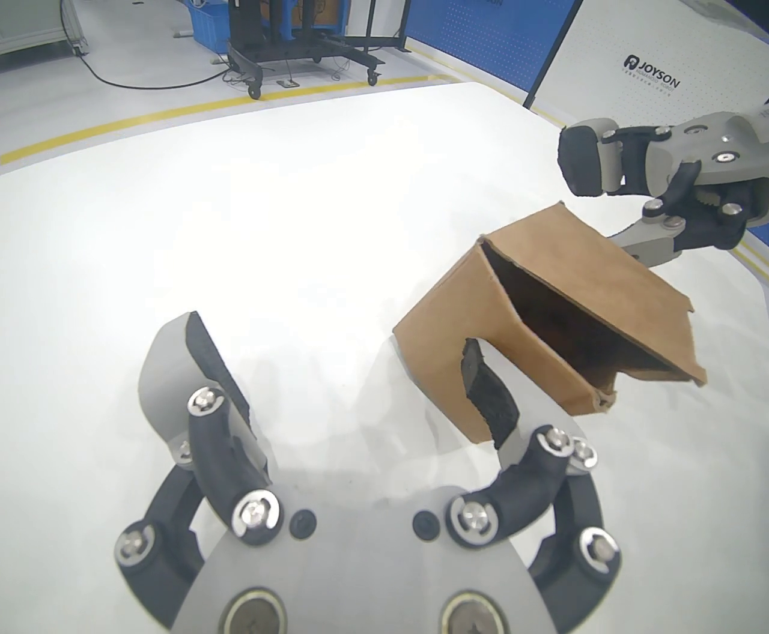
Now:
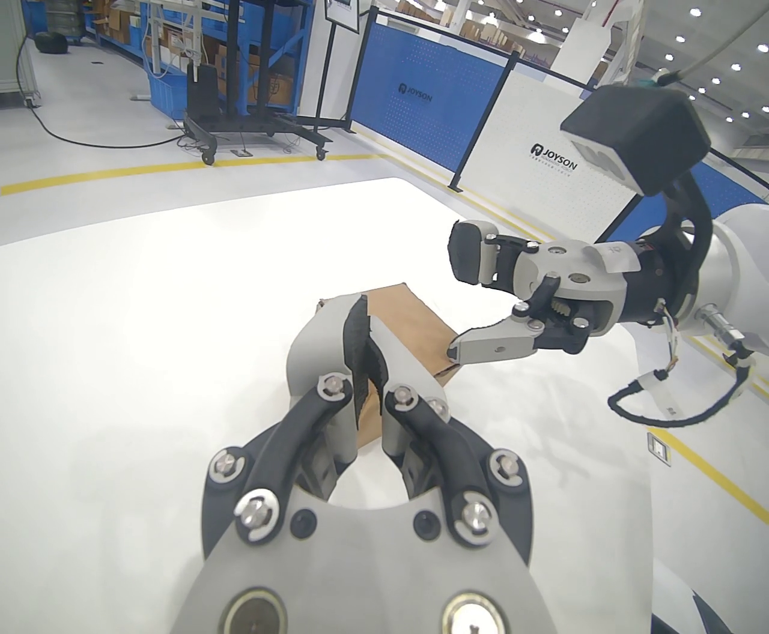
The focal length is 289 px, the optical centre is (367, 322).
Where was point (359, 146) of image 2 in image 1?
[415, 67]
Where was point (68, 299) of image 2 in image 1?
[121, 211]
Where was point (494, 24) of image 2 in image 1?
out of view
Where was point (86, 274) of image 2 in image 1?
[140, 184]
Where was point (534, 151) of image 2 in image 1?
[628, 64]
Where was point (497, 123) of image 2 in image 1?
[583, 30]
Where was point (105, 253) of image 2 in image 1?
[158, 162]
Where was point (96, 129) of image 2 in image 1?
[143, 71]
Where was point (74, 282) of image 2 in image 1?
[127, 193]
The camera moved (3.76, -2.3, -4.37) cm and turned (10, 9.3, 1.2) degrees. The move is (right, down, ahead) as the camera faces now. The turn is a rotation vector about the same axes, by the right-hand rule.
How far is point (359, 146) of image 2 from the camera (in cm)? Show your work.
Match in image 1: (415, 67)
Lens distortion: too large to triangulate
Depth ≈ 308.5 cm
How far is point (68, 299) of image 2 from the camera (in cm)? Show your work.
Match in image 1: (121, 211)
Lens distortion: too large to triangulate
Depth ≈ 20.9 cm
